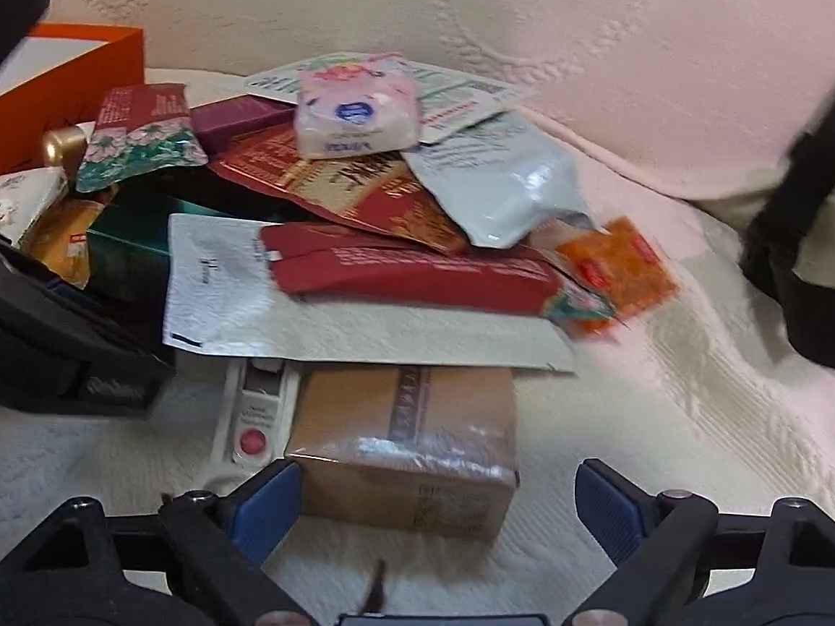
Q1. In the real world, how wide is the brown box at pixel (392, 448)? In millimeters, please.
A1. That'd be about 67 millimeters.

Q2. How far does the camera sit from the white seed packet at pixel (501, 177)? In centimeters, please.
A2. It's 21.2 centimeters away.

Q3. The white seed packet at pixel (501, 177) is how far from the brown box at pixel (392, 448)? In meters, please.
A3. Best guess: 0.118 meters.

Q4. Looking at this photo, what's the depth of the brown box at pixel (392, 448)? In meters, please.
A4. The depth is 0.159 meters.

